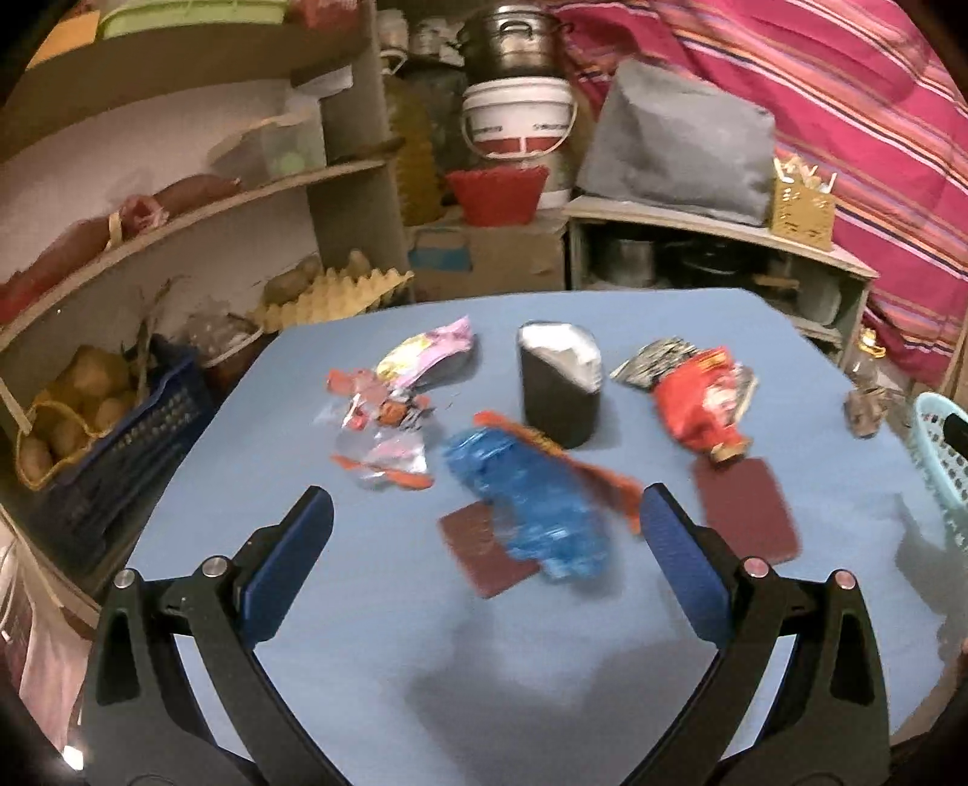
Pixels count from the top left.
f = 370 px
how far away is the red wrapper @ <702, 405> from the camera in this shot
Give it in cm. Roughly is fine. about 22 cm
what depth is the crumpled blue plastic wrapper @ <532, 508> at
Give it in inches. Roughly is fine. about 6 in
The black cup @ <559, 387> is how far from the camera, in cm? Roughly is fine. about 23 cm
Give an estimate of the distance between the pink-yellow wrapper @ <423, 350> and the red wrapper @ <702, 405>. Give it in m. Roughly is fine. about 0.23 m
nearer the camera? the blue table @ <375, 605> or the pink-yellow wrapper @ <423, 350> the blue table
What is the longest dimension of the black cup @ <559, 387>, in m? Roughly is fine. about 0.09 m
